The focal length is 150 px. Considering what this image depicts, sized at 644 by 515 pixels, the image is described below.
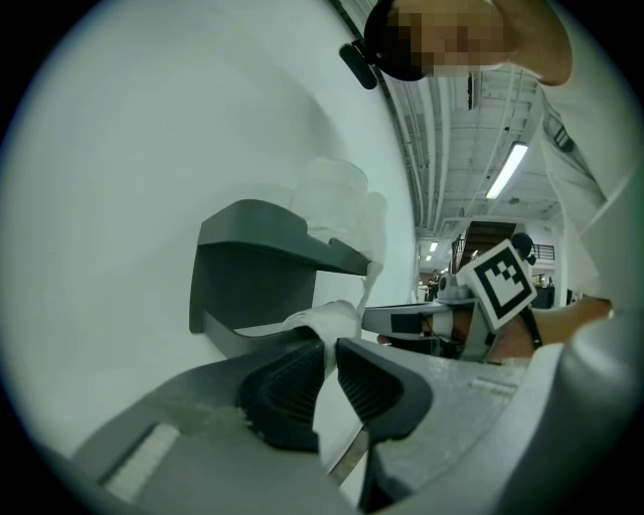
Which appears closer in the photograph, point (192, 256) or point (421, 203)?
point (192, 256)

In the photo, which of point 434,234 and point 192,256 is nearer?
point 192,256

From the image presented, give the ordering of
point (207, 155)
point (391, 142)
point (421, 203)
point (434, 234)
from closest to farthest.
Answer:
point (207, 155)
point (391, 142)
point (421, 203)
point (434, 234)

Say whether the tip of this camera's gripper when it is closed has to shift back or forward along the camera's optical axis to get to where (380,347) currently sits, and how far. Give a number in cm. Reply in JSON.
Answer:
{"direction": "back", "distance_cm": 2.7}

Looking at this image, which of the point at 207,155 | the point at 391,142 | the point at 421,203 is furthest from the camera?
the point at 421,203

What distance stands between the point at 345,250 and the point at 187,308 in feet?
0.481

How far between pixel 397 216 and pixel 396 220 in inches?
3.18

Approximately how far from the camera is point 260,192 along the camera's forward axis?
0.157 meters

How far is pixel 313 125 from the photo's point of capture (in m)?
0.223

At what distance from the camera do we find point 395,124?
1.169 meters

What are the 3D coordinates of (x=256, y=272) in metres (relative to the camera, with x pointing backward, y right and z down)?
(-0.156, -0.071, 0.015)

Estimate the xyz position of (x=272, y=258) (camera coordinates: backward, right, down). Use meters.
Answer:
(-0.173, -0.059, 0.000)

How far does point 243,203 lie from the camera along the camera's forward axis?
2.48 inches

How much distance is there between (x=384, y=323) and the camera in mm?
156

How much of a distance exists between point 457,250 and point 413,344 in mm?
5169

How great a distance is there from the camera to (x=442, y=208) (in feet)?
8.916

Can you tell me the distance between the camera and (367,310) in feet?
0.565

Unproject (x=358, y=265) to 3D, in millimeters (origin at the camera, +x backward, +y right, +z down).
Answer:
(-144, 35, 7)

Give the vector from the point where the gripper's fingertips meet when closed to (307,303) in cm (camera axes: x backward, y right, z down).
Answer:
(-11.7, -3.1, 1.6)

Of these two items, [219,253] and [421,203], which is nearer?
[219,253]

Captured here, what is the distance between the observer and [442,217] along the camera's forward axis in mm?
2965

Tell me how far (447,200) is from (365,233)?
3521 mm

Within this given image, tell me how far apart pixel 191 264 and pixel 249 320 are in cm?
8.2

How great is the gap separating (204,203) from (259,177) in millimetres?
69

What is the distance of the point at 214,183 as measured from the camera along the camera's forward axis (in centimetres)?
11.6

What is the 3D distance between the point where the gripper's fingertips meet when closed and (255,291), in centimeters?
9.5

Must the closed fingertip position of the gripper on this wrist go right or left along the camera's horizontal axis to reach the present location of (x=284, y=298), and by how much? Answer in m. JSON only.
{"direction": "left", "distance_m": 0.057}
